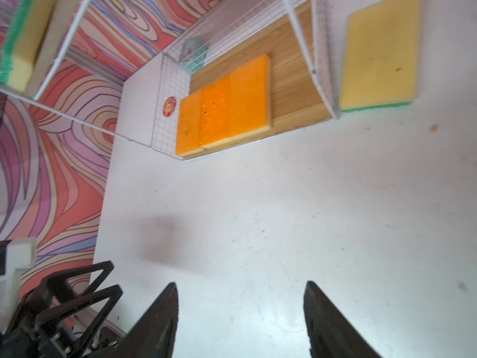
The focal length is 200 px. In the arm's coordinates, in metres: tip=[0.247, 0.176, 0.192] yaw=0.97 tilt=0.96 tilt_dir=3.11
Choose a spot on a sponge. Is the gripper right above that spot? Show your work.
Sponge: pixel (383, 32)
Where the gripper would land: (329, 263)
Error right in the image ~ 0.094 m
Error up in the image ~ 0.232 m
Image right, in the arm's axes = (cos(yaw), sin(yaw)) = (cos(0.97), sin(0.97)) = (0.565, 0.825)
Image up, in the arm's axes = (-sin(yaw), cos(yaw)) = (-0.825, 0.565)
Move = error right * image right + error up * image up = 0.094 * (0.565, 0.825) + 0.232 * (-0.825, 0.565) = (-0.138, 0.209) m
Goal = tip + move = (0.247, 0.176) + (-0.138, 0.209) = (0.109, 0.385) m
Distance to move = sqrt((-0.138)**2 + 0.209**2) = 0.250 m
Lined up (within 0.02 m)? 0.250 >= 0.02, so no
